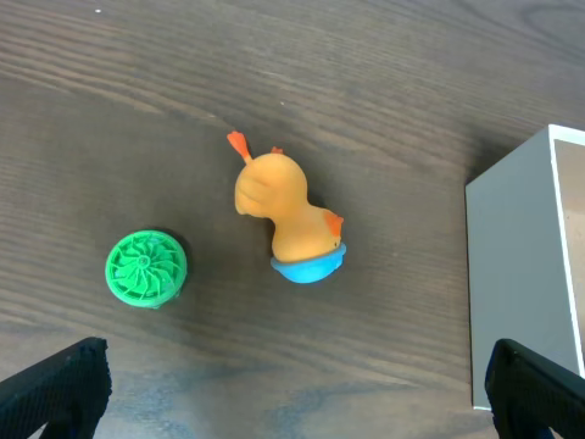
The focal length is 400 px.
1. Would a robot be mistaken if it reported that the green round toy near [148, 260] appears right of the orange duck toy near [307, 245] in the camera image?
yes
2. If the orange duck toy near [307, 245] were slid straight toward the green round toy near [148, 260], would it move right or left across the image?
left
